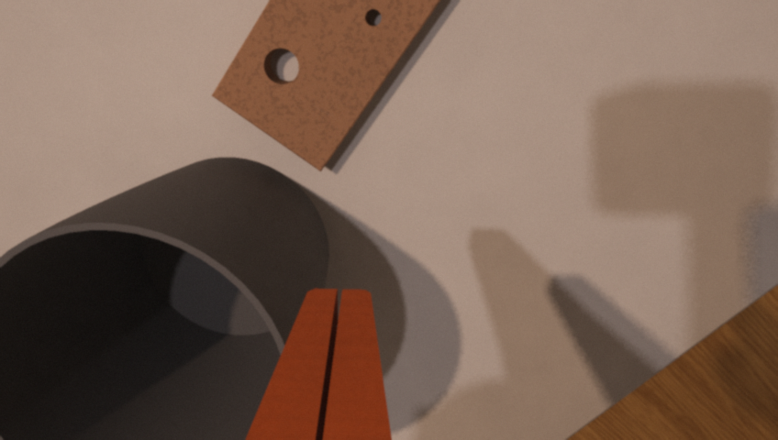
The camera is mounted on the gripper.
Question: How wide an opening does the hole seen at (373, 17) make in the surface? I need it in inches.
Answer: 0.2

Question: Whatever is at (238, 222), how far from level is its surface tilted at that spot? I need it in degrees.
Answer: 87

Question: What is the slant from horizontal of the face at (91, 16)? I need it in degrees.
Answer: 0

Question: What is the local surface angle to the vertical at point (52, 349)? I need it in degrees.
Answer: 3

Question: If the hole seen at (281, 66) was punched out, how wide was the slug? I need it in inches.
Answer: 0.4

